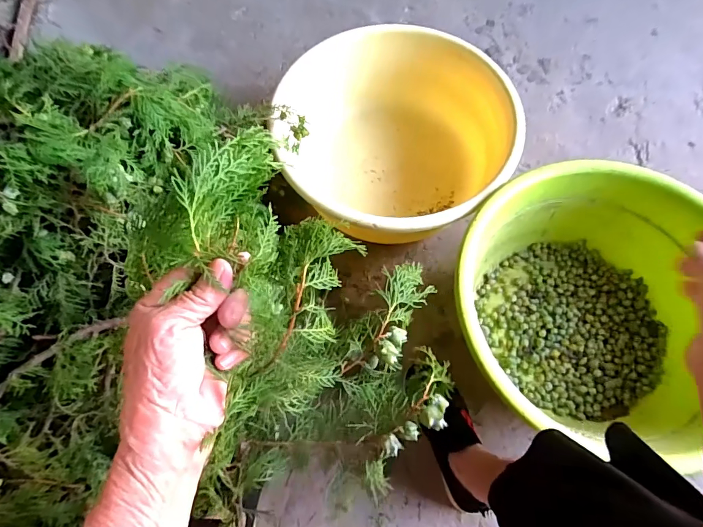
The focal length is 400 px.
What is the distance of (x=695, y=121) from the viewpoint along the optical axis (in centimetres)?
91.0

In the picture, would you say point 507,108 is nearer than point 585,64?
Yes

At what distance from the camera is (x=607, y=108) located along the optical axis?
0.934m

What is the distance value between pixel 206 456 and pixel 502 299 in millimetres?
633

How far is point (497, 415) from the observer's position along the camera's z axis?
2.308ft

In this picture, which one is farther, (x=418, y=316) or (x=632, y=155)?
(x=632, y=155)

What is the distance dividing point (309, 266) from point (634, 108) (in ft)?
3.340

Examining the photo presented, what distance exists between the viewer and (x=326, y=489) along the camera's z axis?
2.186 feet

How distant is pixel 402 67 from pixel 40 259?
710 millimetres

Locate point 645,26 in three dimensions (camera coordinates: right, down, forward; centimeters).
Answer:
(73.6, -59.4, 101.0)

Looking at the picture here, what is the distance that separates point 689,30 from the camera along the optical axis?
3.295ft

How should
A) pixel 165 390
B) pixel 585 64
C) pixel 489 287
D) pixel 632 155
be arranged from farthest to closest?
1. pixel 585 64
2. pixel 632 155
3. pixel 489 287
4. pixel 165 390

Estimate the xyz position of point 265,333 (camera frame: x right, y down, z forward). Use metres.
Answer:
(-0.056, 0.046, 0.263)

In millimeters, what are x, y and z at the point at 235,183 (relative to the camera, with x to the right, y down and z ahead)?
(-77, -53, 269)

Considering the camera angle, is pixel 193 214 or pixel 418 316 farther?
pixel 418 316

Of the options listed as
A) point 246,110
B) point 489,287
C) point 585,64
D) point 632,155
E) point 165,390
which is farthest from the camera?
point 585,64

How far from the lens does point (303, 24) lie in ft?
3.424

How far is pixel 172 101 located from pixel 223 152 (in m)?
0.309

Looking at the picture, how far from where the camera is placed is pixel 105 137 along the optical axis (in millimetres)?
461

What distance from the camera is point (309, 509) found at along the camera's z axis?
25.82 inches

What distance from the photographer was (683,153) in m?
0.883

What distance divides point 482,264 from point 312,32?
74.4 centimetres

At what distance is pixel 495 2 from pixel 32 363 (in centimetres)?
124.6
